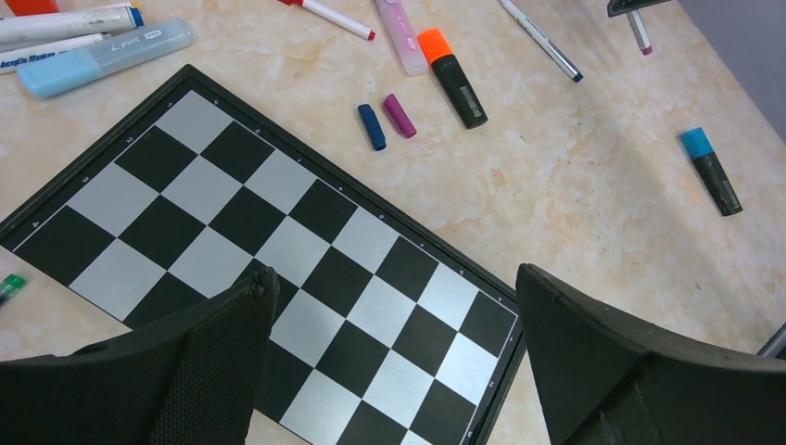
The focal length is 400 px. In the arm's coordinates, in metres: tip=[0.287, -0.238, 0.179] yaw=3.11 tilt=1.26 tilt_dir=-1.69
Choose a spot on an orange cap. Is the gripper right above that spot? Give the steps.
Orange cap: at (432, 41)
Going straight down, the gripper lands at: (348, 320)
Offset right in the image: about 0.070 m
Offset up in the image: about 0.268 m
Image right, in the arm's axes = (cos(yaw), sin(yaw)) = (cos(3.11), sin(3.11)) = (-1.000, 0.032)
Image up, in the arm's axes = (-sin(yaw), cos(yaw)) = (-0.032, -1.000)
Move = offset right * image right + offset up * image up = 0.070 * (-1.000, 0.032) + 0.268 * (-0.032, -1.000) = (-0.079, -0.266) m
Target = tip + move = (0.287, -0.238) + (-0.079, -0.266) = (0.208, -0.504) m
Length of the move = sqrt((-0.079)^2 + (-0.266)^2) = 0.277 m
Lined up (within 0.02 m)? 0.277 >= 0.02, so no
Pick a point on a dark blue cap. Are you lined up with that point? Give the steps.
Dark blue cap: at (367, 113)
Going straight down, the gripper lands at: (348, 320)
Offset right in the image: about 0.010 m
Offset up in the image: about 0.178 m
Image right, in the arm's axes = (cos(yaw), sin(yaw)) = (cos(3.11), sin(3.11)) = (-1.000, 0.032)
Image up, in the arm's axes = (-sin(yaw), cos(yaw)) = (-0.032, -1.000)
Move = offset right * image right + offset up * image up = 0.010 * (-1.000, 0.032) + 0.178 * (-0.032, -1.000) = (-0.016, -0.178) m
Target = tip + move = (0.287, -0.238) + (-0.016, -0.178) = (0.271, -0.416) m
Length of the move = sqrt((-0.016)^2 + (-0.178)^2) = 0.179 m
Lined up (within 0.02 m)? 0.179 >= 0.02, so no
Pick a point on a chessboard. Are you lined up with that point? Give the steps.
Chessboard: at (197, 198)
Going straight down, the gripper lands at: (348, 320)
Offset right in the image: about -0.102 m
Offset up in the image: about 0.072 m
Image right, in the arm's axes = (cos(yaw), sin(yaw)) = (cos(3.11), sin(3.11)) = (-1.000, 0.032)
Image up, in the arm's axes = (-sin(yaw), cos(yaw)) = (-0.032, -1.000)
Move = offset right * image right + offset up * image up = -0.102 * (-1.000, 0.032) + 0.072 * (-0.032, -1.000) = (0.100, -0.075) m
Target = tip + move = (0.287, -0.238) + (0.100, -0.075) = (0.387, -0.313) m
Length of the move = sqrt(0.100^2 + (-0.075)^2) = 0.125 m
Lined up (within 0.02 m)? 0.125 >= 0.02, so no
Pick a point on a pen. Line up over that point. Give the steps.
Pen: at (522, 19)
Going straight down, the gripper lands at: (348, 320)
Offset right in the image: about 0.182 m
Offset up in the image: about 0.341 m
Image right, in the arm's axes = (cos(yaw), sin(yaw)) = (cos(3.11), sin(3.11)) = (-1.000, 0.032)
Image up, in the arm's axes = (-sin(yaw), cos(yaw)) = (-0.032, -1.000)
Move = offset right * image right + offset up * image up = 0.182 * (-1.000, 0.032) + 0.341 * (-0.032, -1.000) = (-0.193, -0.335) m
Target = tip + move = (0.287, -0.238) + (-0.193, -0.335) = (0.094, -0.573) m
Length of the move = sqrt((-0.193)^2 + (-0.335)^2) = 0.387 m
Lined up already (within 0.02 m)? 0.387 >= 0.02, so no
